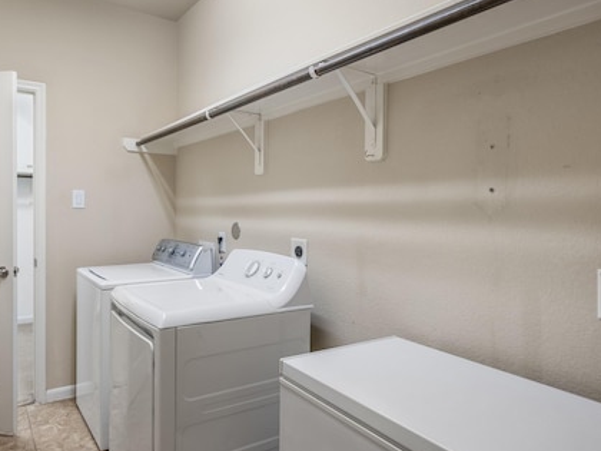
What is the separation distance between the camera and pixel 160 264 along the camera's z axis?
9.00 ft

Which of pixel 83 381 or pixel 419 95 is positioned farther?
pixel 83 381

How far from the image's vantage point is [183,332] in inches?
55.5

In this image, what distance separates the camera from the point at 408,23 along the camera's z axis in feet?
3.73

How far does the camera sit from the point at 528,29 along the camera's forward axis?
116 centimetres

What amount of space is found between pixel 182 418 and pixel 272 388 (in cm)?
35

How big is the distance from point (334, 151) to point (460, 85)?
580mm

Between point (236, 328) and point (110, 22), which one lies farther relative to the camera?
point (110, 22)

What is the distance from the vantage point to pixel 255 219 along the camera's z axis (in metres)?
2.27

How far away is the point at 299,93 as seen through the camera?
1.80m

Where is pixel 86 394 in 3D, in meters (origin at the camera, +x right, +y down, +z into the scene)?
(-1.24, 0.98, 2.42)

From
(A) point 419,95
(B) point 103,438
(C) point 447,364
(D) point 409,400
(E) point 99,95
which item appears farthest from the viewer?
(E) point 99,95

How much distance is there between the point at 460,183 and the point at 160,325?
3.46 ft

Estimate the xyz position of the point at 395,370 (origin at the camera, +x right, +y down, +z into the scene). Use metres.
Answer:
(0.24, 0.37, 1.15)

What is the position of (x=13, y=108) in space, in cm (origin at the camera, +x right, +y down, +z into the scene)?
(-163, -67, 225)

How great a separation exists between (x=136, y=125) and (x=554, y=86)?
2.61 metres

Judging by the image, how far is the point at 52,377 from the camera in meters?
2.69

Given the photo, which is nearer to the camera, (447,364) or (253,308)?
(447,364)

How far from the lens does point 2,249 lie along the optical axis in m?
2.29

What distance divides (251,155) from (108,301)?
1058 millimetres

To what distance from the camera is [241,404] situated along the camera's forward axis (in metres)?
1.55

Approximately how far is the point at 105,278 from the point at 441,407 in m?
1.91

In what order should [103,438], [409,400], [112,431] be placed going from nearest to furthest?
[409,400] → [112,431] → [103,438]
